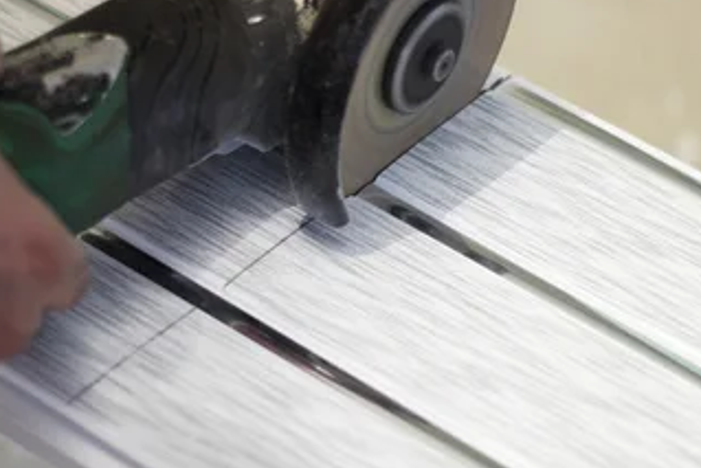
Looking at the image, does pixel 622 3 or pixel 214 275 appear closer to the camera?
pixel 214 275

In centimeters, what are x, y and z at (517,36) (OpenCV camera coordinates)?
(17, -20, 119)

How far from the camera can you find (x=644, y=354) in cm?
64

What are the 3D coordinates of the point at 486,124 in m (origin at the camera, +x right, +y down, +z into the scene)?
(0.09, -0.07, 0.74)

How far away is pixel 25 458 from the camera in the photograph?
26.5 inches

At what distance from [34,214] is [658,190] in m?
0.41

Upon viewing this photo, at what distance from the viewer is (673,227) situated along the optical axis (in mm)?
708

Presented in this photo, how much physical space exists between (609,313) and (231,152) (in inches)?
9.2

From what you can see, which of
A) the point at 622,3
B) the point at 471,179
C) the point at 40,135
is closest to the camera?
the point at 40,135

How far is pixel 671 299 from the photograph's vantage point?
67cm

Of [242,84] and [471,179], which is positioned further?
[471,179]

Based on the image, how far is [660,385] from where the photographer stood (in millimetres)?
632

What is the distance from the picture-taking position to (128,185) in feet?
1.82

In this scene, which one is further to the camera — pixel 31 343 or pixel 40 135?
pixel 31 343

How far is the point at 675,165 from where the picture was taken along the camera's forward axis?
0.74m

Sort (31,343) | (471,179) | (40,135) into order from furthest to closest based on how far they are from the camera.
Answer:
1. (471,179)
2. (31,343)
3. (40,135)

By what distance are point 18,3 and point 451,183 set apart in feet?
1.00

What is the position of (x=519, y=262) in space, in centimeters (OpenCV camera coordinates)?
(10, 2, 67)

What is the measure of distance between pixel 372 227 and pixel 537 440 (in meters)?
0.15

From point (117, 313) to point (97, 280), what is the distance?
0.02m

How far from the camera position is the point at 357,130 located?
0.61 metres

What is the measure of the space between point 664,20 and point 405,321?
0.71m

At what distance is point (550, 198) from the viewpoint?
707 mm
